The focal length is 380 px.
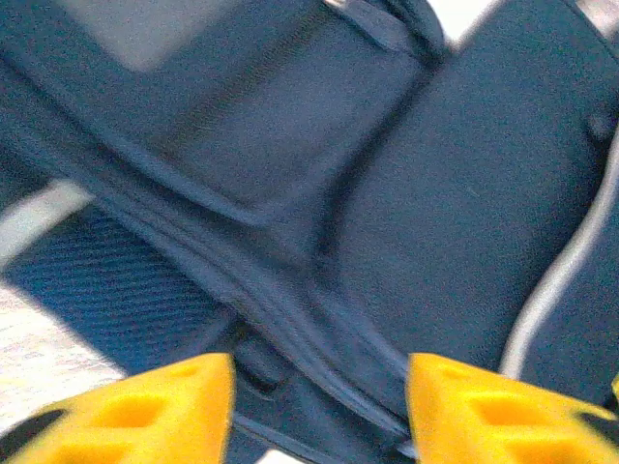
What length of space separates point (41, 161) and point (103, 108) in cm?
2.5

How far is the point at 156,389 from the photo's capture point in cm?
7.2

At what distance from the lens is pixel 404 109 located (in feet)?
0.561

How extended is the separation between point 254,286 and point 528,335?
0.141 metres

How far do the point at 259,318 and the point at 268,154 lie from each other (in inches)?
2.41

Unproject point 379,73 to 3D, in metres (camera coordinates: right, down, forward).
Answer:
(0.032, -0.069, 0.165)

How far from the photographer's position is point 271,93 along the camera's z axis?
0.145 m

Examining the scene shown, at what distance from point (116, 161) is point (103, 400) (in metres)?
0.083

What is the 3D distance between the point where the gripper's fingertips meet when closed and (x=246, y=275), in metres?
0.051

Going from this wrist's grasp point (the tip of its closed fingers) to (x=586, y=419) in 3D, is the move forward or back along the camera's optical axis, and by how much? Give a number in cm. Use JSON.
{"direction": "back", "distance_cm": 3.1}

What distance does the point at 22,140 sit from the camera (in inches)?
4.52

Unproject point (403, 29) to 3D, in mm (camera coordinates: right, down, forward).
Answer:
(43, -91, 169)

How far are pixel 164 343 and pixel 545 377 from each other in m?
0.181

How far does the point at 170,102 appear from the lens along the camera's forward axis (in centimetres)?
13.1

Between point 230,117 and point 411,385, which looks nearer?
point 411,385

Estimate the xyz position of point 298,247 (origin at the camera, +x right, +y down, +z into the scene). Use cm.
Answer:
(-0.3, 0.6, 14.8)

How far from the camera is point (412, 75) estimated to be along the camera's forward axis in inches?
6.80

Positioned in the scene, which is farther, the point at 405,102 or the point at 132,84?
the point at 405,102

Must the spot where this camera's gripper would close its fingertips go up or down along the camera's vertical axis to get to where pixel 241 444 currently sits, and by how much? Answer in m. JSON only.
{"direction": "down", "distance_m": 0.061}

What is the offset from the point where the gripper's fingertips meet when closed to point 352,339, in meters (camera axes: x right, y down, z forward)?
(0.016, 0.009, 0.061)

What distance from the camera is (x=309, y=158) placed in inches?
5.87

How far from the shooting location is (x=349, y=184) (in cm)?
15.7

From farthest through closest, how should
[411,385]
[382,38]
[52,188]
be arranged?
1. [382,38]
2. [52,188]
3. [411,385]

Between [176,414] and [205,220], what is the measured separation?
78 mm

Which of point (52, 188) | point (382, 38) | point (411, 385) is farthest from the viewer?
point (382, 38)

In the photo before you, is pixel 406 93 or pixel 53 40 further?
pixel 406 93

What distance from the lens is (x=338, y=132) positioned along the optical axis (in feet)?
0.508
